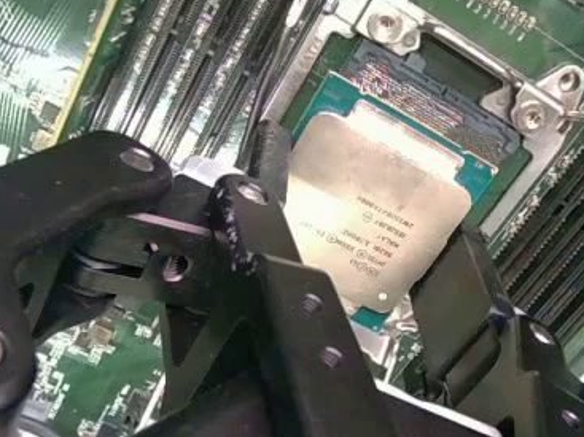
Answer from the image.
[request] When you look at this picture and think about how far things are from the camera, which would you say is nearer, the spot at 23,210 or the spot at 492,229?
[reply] The spot at 23,210
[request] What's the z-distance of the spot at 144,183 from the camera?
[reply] 10.1 cm
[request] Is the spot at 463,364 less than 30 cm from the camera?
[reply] Yes
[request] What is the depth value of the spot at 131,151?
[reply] 10.7 cm
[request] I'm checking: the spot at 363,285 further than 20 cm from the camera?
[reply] No
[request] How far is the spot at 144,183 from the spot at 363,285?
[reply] 6.7 cm
